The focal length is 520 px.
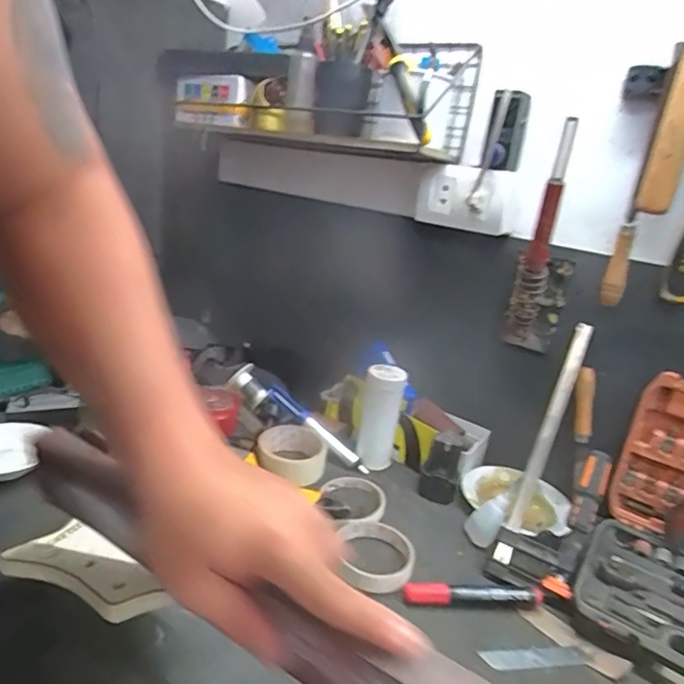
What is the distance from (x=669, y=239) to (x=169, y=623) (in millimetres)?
642

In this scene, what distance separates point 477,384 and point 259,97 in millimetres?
520

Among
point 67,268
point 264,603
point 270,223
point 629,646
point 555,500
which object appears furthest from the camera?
point 270,223

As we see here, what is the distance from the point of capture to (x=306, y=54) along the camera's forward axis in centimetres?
69.5

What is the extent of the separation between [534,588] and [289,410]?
1.236 ft

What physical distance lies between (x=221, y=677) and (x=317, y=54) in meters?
0.736

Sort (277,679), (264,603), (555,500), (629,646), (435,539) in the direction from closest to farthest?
(264,603)
(277,679)
(629,646)
(435,539)
(555,500)

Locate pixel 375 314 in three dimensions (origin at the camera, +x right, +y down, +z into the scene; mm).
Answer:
(56, -46, 873)

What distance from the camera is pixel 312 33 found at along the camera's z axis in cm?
69.8

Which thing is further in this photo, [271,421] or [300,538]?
[271,421]

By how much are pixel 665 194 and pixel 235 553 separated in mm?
526

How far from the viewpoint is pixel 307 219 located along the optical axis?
903mm

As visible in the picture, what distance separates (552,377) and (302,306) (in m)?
0.451

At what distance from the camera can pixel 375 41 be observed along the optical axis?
65.6cm

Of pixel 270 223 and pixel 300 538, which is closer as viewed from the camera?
pixel 300 538

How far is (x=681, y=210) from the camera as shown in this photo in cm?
55.8

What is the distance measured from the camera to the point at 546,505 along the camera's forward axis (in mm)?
677

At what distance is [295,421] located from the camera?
28.59 inches

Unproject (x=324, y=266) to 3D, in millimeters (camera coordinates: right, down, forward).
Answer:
(-30, -133, 907)

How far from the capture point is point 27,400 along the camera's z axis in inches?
25.98

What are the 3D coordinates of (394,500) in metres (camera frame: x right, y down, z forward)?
(0.066, 0.201, 0.660)

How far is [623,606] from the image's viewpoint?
51.3cm

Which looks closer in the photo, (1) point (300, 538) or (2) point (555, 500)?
(1) point (300, 538)
